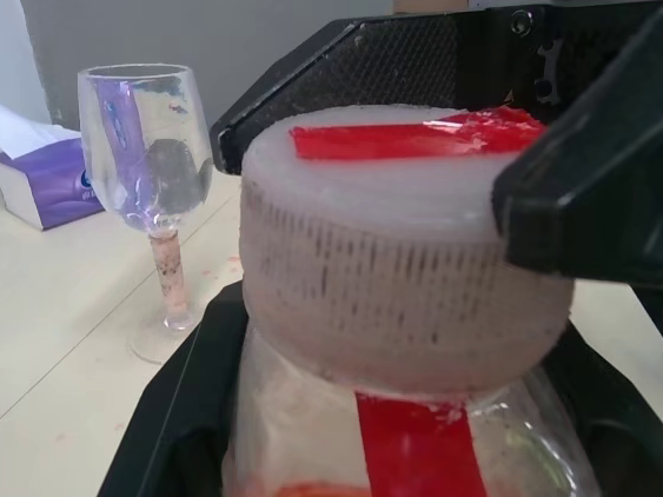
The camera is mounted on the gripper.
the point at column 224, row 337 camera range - 71 mm
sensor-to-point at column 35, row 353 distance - 302 mm
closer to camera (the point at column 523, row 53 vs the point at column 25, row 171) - the point at column 523, row 53
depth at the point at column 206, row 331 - 72 mm
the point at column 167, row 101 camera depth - 240 mm
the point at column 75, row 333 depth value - 321 mm
